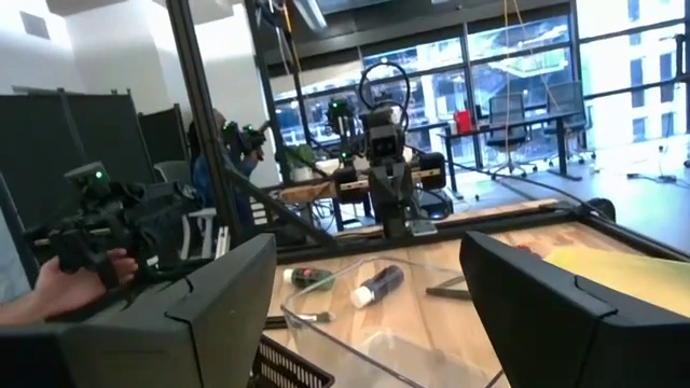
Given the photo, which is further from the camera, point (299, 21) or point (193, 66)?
point (299, 21)

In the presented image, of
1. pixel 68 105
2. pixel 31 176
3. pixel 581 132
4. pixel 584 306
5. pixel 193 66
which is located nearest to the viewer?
pixel 584 306

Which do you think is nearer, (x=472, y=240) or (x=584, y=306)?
(x=584, y=306)

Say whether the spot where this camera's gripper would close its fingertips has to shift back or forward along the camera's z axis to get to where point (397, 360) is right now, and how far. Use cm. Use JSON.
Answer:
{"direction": "forward", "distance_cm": 29.4}

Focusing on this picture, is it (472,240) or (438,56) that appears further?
(438,56)

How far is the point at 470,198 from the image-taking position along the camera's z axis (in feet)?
11.121

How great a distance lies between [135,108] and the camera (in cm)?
326.3

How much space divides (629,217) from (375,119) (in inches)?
114.10

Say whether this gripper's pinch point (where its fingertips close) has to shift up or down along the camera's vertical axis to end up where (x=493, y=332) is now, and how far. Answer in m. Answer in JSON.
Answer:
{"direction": "down", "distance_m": 0.017}

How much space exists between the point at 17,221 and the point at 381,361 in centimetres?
260.2

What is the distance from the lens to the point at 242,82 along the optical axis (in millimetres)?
3698

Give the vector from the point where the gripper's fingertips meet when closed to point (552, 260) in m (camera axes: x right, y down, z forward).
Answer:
(0.251, 0.067, 0.330)

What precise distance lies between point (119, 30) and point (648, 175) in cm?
534.5

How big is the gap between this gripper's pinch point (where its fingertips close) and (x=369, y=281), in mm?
458

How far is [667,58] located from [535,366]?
4951mm

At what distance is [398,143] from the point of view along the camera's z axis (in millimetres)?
596

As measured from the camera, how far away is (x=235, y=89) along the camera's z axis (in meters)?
3.709

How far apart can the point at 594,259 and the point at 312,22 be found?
373.3 cm

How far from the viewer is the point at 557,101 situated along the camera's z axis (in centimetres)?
376.1

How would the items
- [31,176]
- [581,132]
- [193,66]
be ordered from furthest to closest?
[581,132]
[31,176]
[193,66]

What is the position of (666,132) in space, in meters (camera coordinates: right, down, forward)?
(3.353, -0.627, 3.624)

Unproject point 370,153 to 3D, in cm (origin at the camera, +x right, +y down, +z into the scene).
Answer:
(4.5, -6.7, 61.1)

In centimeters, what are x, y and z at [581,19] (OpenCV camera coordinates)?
(243.7, -177.2, 357.8)

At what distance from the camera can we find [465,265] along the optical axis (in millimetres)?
104

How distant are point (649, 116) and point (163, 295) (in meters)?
4.840

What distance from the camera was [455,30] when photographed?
378.7 centimetres

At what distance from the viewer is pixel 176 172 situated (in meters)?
2.235
